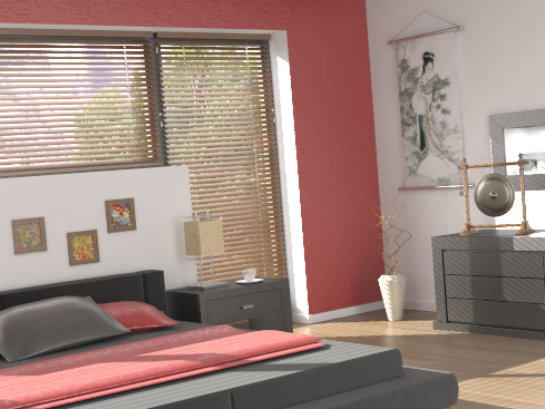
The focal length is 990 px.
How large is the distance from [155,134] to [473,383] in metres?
2.78

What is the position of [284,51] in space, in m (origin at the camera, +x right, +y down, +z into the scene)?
(0.09, -1.09, 7.08)

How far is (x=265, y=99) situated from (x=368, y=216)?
119cm

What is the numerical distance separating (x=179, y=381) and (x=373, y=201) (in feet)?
12.7

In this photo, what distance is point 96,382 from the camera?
12.4 feet

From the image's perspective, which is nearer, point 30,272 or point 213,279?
point 30,272

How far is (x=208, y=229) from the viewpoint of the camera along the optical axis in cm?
610

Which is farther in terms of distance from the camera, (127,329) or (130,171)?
(130,171)

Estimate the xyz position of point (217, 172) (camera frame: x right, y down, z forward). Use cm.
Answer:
(-38, -23, 694)

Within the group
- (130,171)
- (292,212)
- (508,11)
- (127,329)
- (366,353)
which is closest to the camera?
(366,353)

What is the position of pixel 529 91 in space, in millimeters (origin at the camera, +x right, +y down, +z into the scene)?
(1656, -724, 6459)

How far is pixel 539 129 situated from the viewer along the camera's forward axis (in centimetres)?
672

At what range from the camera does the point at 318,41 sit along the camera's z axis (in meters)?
7.24

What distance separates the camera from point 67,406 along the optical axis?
3.63 meters

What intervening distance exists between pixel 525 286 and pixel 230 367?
245cm

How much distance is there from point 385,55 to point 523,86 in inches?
50.0

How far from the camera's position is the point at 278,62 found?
715 cm

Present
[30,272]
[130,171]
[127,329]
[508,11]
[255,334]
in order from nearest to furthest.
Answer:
1. [255,334]
2. [127,329]
3. [30,272]
4. [130,171]
5. [508,11]

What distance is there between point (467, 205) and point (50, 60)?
2808 mm

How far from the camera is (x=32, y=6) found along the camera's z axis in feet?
19.2

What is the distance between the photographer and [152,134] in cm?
653

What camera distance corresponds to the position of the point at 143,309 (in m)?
5.35

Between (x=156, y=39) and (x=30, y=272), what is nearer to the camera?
(x=30, y=272)
